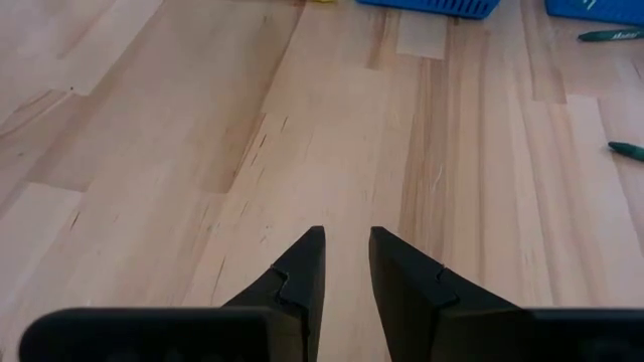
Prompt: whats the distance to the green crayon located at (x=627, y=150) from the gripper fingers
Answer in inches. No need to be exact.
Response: about 9 in

